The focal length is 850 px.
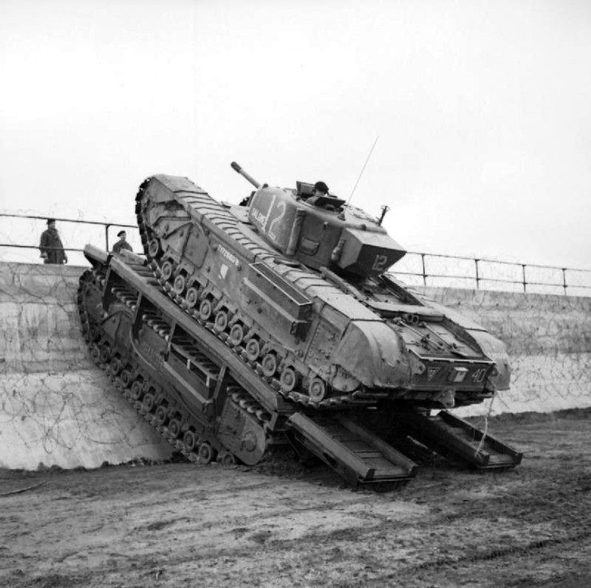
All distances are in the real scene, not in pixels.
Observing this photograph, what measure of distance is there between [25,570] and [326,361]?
4.67 meters

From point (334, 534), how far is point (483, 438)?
4.30m

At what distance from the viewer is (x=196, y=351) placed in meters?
12.6

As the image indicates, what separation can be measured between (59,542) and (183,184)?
7.03 m

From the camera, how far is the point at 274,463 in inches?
442

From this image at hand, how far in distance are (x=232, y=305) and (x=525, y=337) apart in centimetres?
1214

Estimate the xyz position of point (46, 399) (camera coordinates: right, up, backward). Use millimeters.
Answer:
(-3887, -1641, -13359)

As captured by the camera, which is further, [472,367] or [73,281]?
[73,281]

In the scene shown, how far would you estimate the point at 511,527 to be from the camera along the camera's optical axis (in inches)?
331

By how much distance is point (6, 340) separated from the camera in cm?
1367

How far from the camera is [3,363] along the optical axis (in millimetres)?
13445

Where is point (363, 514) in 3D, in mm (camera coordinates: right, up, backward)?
(701, -2266, -8773)

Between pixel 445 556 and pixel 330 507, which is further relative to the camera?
pixel 330 507

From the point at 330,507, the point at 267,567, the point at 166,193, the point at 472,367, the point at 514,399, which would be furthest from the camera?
the point at 514,399

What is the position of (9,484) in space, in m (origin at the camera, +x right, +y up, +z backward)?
(-3.74, -2.49, -11.18)

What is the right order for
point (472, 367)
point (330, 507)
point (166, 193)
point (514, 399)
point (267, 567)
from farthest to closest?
1. point (514, 399)
2. point (166, 193)
3. point (472, 367)
4. point (330, 507)
5. point (267, 567)

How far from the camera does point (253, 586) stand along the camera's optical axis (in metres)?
6.40

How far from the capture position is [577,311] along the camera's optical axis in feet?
78.7

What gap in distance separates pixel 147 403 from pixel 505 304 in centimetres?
1163

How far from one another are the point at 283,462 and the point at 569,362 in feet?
44.4

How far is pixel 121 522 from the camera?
8.26 metres

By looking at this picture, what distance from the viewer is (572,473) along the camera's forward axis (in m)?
11.3

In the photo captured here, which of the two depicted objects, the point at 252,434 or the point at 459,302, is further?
the point at 459,302
